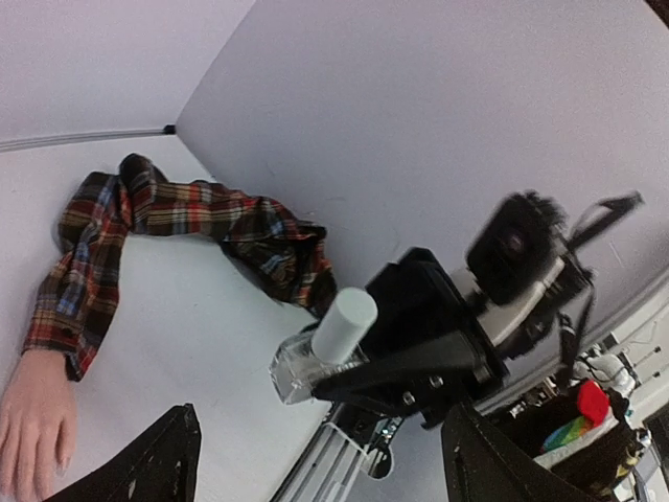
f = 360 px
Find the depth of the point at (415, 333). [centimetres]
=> I'd estimate 18.6 centimetres.
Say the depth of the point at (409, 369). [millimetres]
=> 151 millimetres or so.
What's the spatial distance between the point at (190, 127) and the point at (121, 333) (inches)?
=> The distance is about 23.8 inches.
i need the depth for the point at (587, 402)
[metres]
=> Maybe 0.980 metres.
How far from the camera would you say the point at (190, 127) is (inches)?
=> Estimated at 33.4 inches.
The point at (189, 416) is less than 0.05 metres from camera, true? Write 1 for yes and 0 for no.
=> 0
